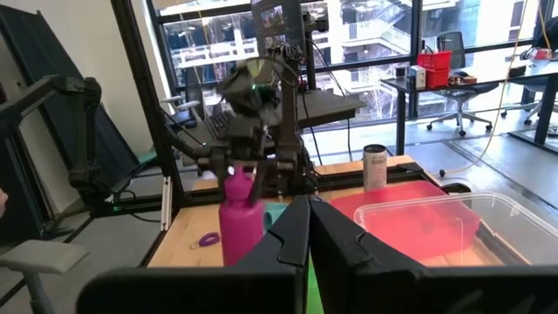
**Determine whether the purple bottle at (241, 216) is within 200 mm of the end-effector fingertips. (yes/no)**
no

